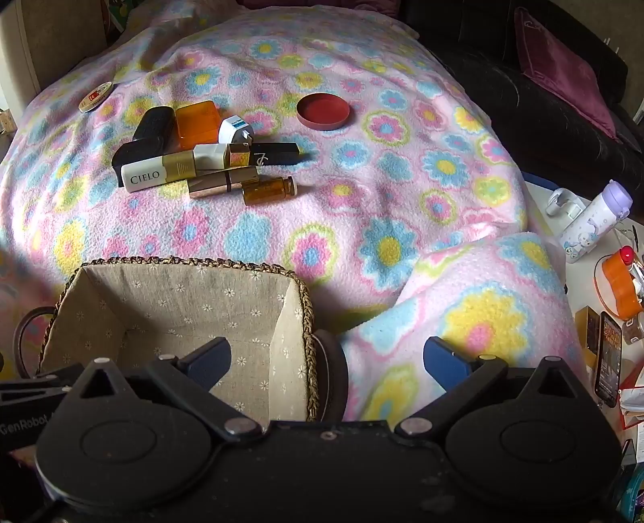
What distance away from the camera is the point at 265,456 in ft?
0.155

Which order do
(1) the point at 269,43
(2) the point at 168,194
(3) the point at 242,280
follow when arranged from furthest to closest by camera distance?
(1) the point at 269,43
(2) the point at 168,194
(3) the point at 242,280

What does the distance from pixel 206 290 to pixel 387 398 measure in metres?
0.173

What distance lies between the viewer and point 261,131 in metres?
0.363

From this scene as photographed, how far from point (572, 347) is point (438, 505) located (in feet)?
0.474

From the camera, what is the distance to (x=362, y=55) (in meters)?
0.487

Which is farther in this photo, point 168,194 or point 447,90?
point 447,90

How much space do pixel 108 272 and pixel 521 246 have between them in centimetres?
33.4

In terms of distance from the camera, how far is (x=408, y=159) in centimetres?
35.6

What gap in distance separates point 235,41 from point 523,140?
87.6cm

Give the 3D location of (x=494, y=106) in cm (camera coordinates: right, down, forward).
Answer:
(49.6, -48.5, 71.6)

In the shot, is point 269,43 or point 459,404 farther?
point 269,43

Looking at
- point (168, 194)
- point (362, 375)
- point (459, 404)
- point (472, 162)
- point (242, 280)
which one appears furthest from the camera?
point (472, 162)

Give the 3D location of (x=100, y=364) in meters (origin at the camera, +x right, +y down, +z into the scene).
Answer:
(-0.069, 0.029, 0.067)

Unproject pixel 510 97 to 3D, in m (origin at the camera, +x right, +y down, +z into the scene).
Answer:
(0.580, -0.545, 0.723)

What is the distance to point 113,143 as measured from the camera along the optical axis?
12.09 inches

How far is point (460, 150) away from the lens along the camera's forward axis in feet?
1.211

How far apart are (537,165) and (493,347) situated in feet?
3.329

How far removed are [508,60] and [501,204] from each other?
1.234 meters

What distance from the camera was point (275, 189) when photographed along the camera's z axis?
27.1 centimetres

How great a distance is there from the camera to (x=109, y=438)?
0.135 ft

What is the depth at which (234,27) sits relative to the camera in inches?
21.17

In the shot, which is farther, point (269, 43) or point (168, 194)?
point (269, 43)
